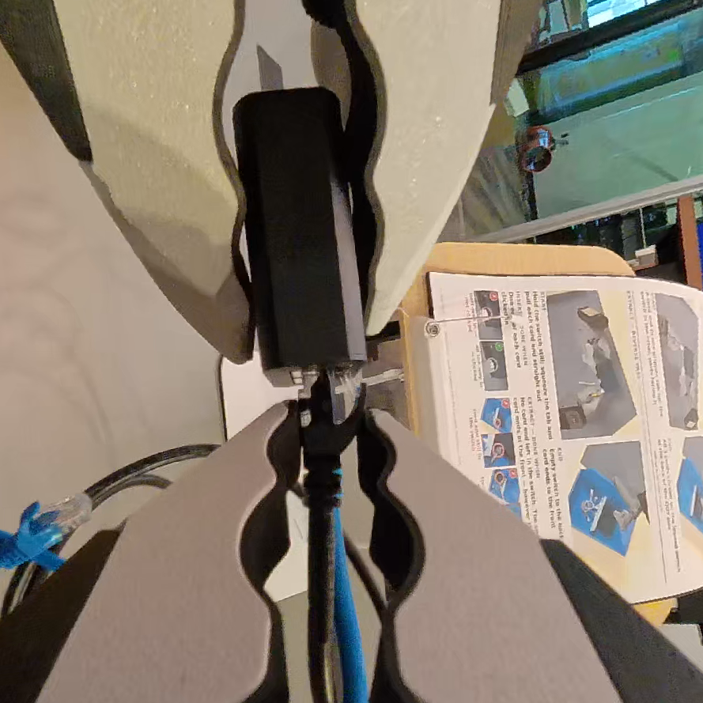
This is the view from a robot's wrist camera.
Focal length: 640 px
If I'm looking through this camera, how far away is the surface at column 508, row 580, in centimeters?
~8.2 centimeters
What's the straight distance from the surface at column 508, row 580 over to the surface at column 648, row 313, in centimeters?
~57.3 centimeters
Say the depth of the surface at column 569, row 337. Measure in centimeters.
~56.0 centimeters
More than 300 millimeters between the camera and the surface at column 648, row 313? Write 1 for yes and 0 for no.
1
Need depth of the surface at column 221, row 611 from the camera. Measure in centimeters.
~7.5 centimeters
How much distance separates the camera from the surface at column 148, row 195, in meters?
~0.118 meters
